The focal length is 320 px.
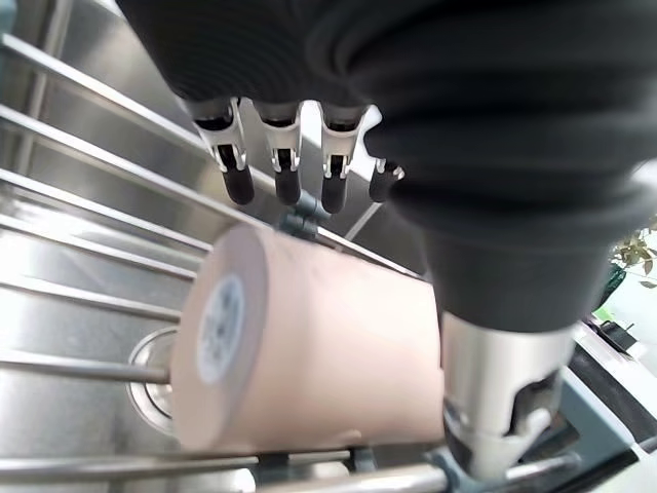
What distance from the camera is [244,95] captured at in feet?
0.253

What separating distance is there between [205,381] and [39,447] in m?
0.129

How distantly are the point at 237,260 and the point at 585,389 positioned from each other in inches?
10.07

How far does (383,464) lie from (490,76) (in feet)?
0.423

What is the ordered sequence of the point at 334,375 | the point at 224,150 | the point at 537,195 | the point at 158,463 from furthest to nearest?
the point at 224,150
the point at 158,463
the point at 334,375
the point at 537,195

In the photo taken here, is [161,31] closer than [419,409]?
Yes

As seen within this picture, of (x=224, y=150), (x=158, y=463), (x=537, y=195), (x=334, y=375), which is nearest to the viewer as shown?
(x=537, y=195)

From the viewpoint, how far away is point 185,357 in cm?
11.1

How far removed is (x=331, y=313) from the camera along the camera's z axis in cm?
9.0

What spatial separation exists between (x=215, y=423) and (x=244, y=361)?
2.0 cm

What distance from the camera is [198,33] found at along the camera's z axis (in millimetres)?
60

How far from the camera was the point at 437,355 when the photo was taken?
4.29 inches

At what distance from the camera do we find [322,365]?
3.39 inches

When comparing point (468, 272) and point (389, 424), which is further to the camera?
point (389, 424)

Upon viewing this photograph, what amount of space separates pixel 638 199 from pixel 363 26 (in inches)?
1.79

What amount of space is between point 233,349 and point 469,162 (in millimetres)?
72

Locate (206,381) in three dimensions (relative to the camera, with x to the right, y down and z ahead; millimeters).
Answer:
(-36, 33, 91)

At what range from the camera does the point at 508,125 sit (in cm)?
4.0

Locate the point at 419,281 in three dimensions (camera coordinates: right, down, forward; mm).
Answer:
(36, 6, 127)

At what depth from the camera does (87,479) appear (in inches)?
4.02

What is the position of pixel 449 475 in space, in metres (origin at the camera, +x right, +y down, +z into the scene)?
(0.040, 0.069, 0.104)

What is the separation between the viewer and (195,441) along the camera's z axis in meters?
0.090

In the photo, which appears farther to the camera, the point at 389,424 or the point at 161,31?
the point at 389,424
